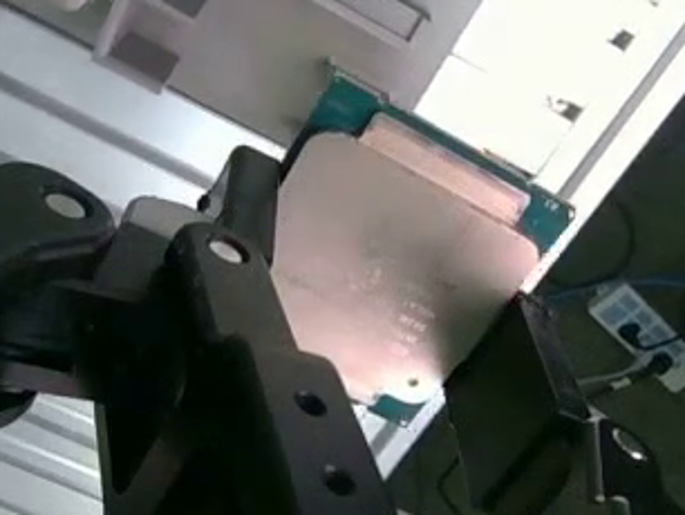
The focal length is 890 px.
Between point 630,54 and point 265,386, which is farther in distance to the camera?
point 630,54

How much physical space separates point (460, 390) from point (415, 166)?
40 millimetres

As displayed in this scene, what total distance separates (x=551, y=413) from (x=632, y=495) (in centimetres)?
2.3

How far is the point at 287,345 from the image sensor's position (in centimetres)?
9.4

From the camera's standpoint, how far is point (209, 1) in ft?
1.326

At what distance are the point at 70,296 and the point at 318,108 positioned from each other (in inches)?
2.05

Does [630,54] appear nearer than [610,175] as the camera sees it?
Yes

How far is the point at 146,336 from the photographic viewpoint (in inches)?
4.07

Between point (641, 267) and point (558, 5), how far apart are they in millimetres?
1048

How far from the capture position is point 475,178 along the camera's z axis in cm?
13.8

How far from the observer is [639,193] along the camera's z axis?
1.323 meters

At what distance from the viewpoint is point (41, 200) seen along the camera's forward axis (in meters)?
0.102

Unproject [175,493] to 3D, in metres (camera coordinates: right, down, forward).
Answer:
(-0.017, 0.024, 0.087)

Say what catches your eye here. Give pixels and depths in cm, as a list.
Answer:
- cpu [397, 265]: 14.3 cm

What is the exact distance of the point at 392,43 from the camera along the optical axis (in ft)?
1.312

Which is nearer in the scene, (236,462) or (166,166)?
(236,462)

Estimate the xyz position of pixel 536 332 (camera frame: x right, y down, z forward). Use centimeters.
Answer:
(3.0, 1.2, 14.0)

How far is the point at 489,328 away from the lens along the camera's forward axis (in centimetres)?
14.8
